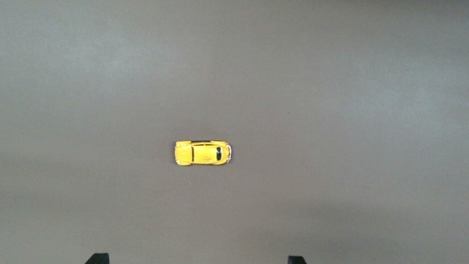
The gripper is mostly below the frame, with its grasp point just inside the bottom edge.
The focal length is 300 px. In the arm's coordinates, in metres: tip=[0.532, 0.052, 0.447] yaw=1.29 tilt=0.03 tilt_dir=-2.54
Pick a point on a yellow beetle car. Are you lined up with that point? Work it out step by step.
Yellow beetle car: pixel (214, 152)
Spot straight below the gripper: (217, 161)
Gap right in the image ≈ -0.005 m
Gap up in the image ≈ 0.017 m
Image right, in the arm's axes = (cos(yaw), sin(yaw)) = (cos(1.29), sin(1.29)) = (0.277, 0.961)
Image up, in the arm's axes = (-sin(yaw), cos(yaw)) = (-0.961, 0.277)
Move = gap right * image right + gap up * image up = -0.005 * (0.277, 0.961) + 0.017 * (-0.961, 0.277) = (-0.018, 0.000) m
Goal = tip + move = (0.532, 0.052) + (-0.018, 0.000) = (0.514, 0.052) m
Length of the move = sqrt((-0.018)^2 + 0.000^2) = 0.018 m
Lined up (within 0.02 m)? 0.018 < 0.02, so yes
